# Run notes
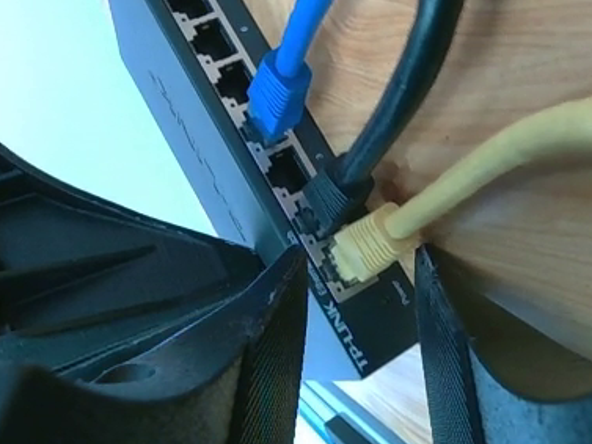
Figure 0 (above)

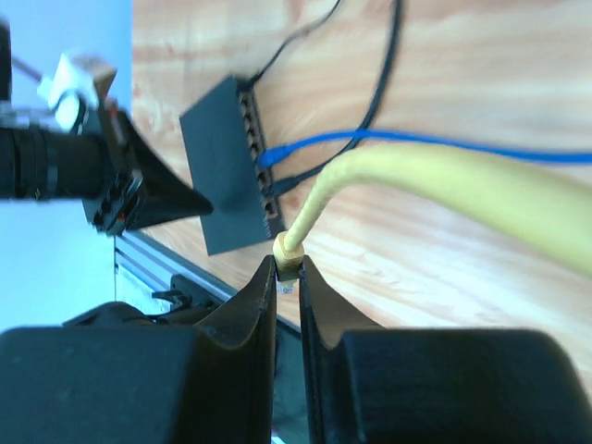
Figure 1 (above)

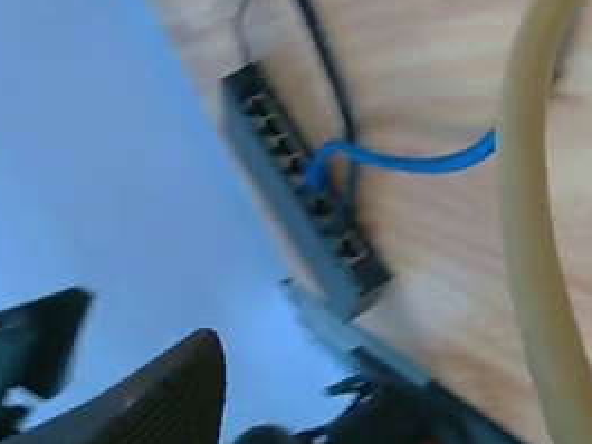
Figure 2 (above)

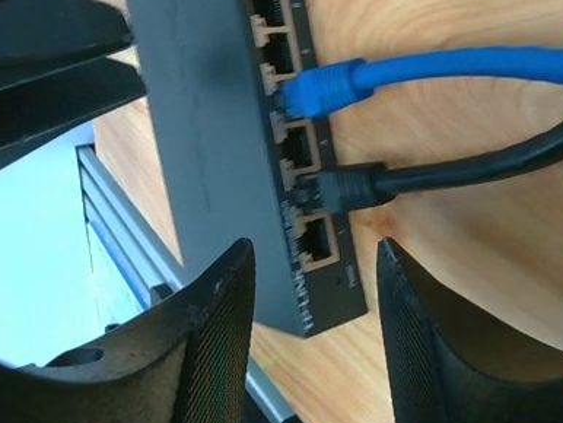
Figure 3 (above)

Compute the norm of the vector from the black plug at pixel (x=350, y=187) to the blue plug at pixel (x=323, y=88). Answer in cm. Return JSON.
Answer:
{"estimate_cm": 2.7}
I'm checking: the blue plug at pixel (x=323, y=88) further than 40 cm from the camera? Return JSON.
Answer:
{"estimate": false}
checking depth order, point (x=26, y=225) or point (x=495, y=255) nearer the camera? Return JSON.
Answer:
{"estimate": "point (x=495, y=255)"}
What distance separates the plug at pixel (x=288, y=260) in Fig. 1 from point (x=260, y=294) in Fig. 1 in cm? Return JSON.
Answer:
{"estimate_cm": 3.3}
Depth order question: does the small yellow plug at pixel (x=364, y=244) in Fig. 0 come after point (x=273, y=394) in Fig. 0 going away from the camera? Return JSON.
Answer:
{"estimate": true}
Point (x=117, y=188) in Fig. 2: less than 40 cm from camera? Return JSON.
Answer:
{"estimate": false}
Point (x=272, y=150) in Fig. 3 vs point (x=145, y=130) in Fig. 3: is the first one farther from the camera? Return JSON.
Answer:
{"estimate": false}
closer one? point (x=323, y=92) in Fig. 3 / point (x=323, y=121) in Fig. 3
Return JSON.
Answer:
{"estimate": "point (x=323, y=92) in Fig. 3"}
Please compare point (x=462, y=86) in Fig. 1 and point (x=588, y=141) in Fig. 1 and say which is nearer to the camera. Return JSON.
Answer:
{"estimate": "point (x=588, y=141) in Fig. 1"}
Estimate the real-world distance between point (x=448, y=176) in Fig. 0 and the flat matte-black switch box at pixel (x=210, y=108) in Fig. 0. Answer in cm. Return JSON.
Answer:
{"estimate_cm": 8.3}
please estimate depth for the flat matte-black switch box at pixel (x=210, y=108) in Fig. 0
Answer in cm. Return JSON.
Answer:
{"estimate_cm": 16.8}
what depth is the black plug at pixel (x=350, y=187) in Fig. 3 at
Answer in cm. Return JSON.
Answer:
{"estimate_cm": 15.1}
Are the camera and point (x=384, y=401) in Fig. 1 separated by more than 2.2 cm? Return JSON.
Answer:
{"estimate": true}
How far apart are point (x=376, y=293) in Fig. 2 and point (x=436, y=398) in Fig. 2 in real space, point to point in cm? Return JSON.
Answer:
{"estimate_cm": 8.3}
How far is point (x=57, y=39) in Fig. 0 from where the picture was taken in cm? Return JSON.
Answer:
{"estimate_cm": 47.7}
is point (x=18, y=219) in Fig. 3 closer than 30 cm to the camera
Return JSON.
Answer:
{"estimate": false}
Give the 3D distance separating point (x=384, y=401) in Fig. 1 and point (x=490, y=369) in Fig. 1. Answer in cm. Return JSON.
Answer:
{"estimate_cm": 1.0}
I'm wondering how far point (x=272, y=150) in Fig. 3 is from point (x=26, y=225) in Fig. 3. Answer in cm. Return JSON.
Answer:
{"estimate_cm": 43.3}
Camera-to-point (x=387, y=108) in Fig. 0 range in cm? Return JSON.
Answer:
{"estimate_cm": 9.7}
